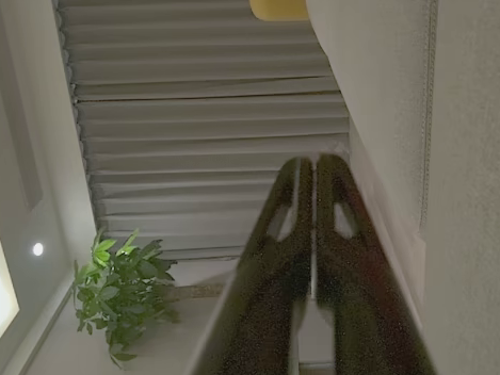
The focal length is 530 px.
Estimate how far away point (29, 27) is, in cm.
360.5
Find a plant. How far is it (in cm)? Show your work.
Pixel: (125, 279)
Opposite edges: (73, 303), (166, 294)
Apparent size = sqrt((166 - 73)**2 + (303 - 294)**2) = 93 px
Physical size ~ 58.7 cm
Depth = focal length * physical size / apparent size = 530 * 58.7 / 93 = 334.5 cm
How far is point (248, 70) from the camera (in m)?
3.860
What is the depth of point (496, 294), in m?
0.272
